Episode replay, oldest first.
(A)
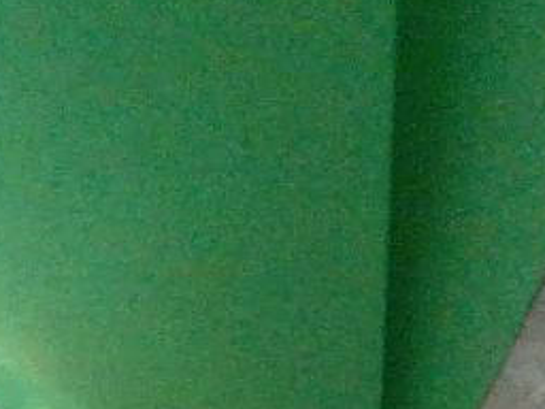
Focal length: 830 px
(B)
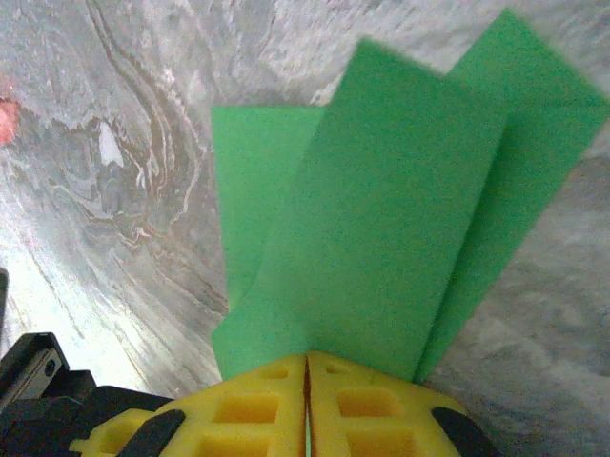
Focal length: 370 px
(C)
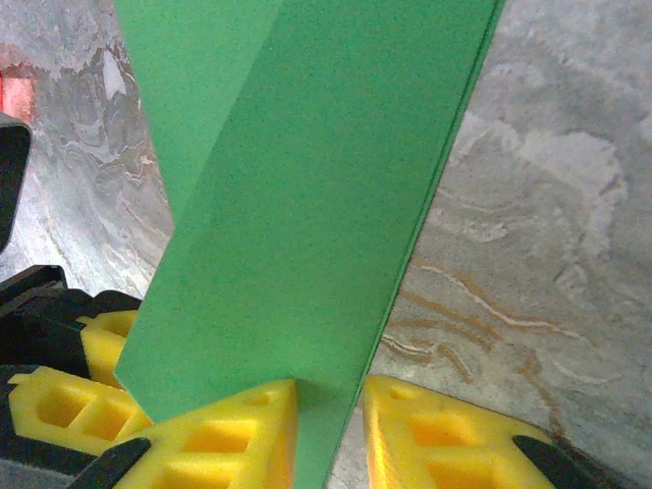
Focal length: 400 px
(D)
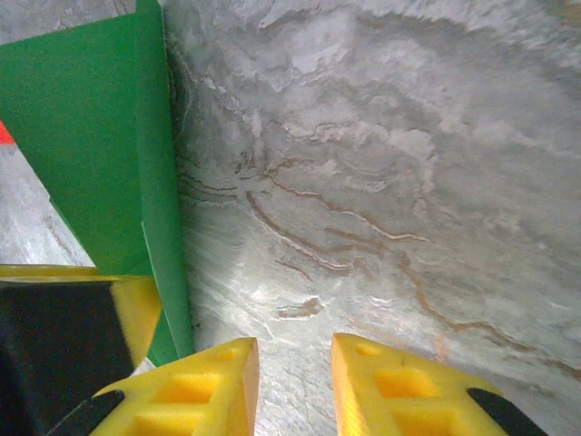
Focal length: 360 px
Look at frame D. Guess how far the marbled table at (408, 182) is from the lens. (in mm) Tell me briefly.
The marbled table at (408, 182) sits 98 mm from the camera.
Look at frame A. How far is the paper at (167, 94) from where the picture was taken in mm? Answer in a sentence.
The distance from the camera to the paper at (167, 94) comes out to 75 mm.
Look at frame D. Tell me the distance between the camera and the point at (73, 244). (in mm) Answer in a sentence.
The estimated depth of the point at (73, 244) from the camera is 305 mm.
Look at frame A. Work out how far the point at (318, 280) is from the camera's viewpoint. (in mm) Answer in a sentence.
The point at (318, 280) appears at a camera distance of 69 mm.
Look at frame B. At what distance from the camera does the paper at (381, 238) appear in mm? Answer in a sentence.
In camera coordinates, the paper at (381, 238) has a depth of 70 mm.
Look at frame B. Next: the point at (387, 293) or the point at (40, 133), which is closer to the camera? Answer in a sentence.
Comparing how far the point at (387, 293) and the point at (40, 133) are from the camera, the nearer is the point at (387, 293).
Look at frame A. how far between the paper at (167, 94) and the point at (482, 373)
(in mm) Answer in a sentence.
The real-world distance between the paper at (167, 94) and the point at (482, 373) is approximately 35 mm.
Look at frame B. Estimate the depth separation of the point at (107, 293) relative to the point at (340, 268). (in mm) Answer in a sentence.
The depth gap between the point at (340, 268) and the farther point at (107, 293) is 116 mm.
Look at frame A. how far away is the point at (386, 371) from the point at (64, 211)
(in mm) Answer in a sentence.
A straight line from the point at (64, 211) to the point at (386, 371) would be 39 mm long.
